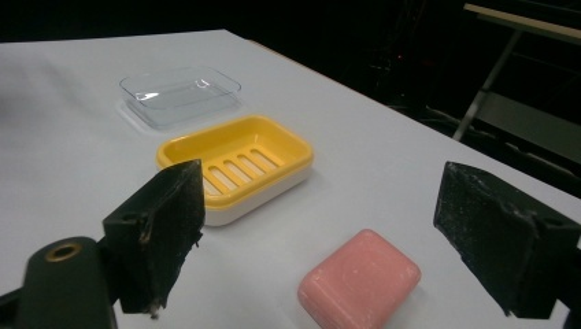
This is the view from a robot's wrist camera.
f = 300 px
viewer distance to the spot at pixel (293, 173) = 27 centimetres
the spot at pixel (230, 237) vs the spot at pixel (558, 147) nearer camera = The spot at pixel (230, 237)
depth gap the spot at pixel (385, 73) vs the spot at pixel (58, 85) = 157 centimetres
the spot at pixel (562, 41) distance to camera = 143 centimetres
range the spot at pixel (562, 41) to the spot at pixel (293, 173) = 185 centimetres
d(the spot at pixel (58, 85), the spot at pixel (385, 73)) = 188 centimetres
the spot at pixel (125, 85) depth (from camera) = 39 centimetres
d(the spot at pixel (125, 85), the spot at pixel (230, 237)) = 28 centimetres
